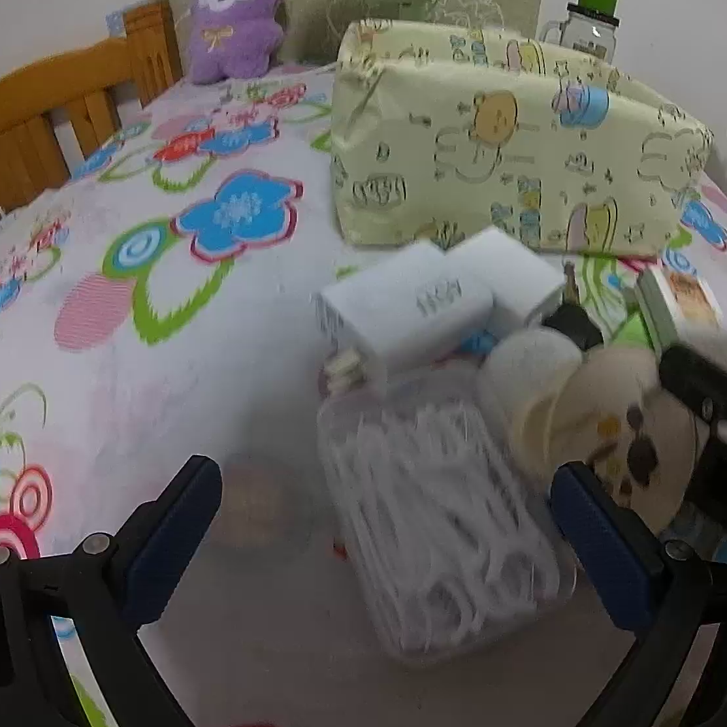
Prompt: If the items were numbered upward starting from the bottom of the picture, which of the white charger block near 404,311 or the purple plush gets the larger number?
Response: the purple plush

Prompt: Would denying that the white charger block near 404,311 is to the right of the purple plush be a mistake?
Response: yes

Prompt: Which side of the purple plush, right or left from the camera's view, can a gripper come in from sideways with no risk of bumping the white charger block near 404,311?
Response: left

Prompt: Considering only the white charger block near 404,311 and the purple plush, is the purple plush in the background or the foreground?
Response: the background

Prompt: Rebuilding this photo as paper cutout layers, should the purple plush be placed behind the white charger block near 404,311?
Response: yes

